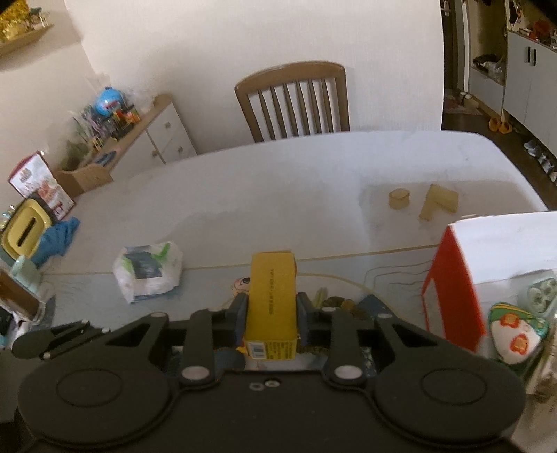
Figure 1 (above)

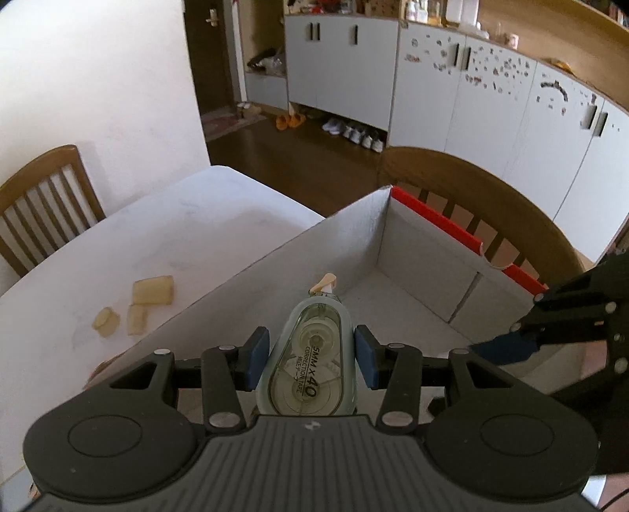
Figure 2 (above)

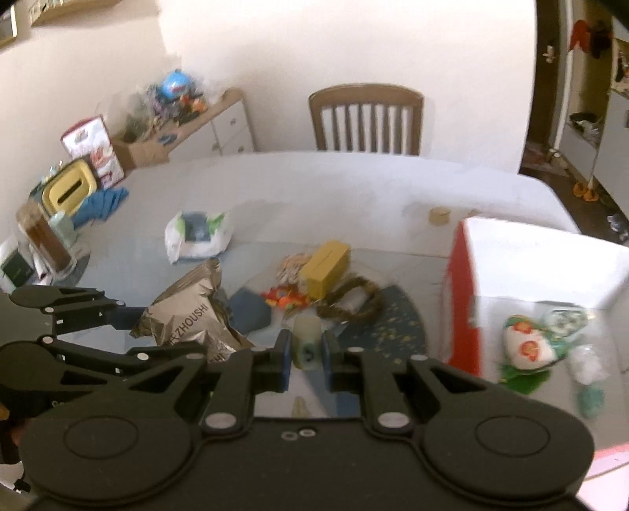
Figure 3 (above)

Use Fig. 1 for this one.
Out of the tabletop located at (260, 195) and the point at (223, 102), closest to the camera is the tabletop located at (260, 195).
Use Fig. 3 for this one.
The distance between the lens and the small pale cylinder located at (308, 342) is 5in.
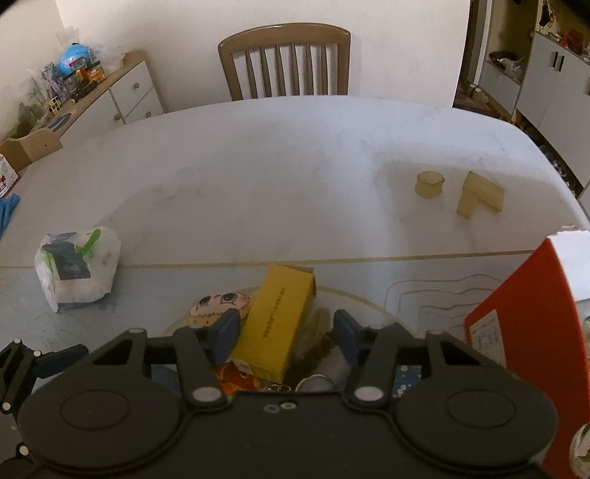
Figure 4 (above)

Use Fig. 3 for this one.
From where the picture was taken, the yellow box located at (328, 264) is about 13in away.
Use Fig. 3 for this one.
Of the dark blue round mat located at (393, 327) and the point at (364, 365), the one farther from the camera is the dark blue round mat located at (393, 327).
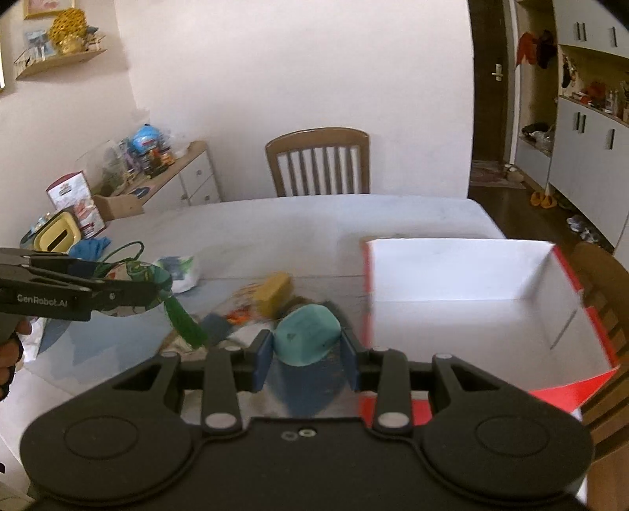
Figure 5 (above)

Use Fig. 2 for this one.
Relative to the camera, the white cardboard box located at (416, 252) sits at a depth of 10in.
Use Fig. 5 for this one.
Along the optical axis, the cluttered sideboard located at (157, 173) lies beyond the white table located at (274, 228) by 17in.
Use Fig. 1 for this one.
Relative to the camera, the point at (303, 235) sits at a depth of 14in.
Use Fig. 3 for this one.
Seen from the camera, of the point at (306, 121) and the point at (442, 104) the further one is the point at (306, 121).
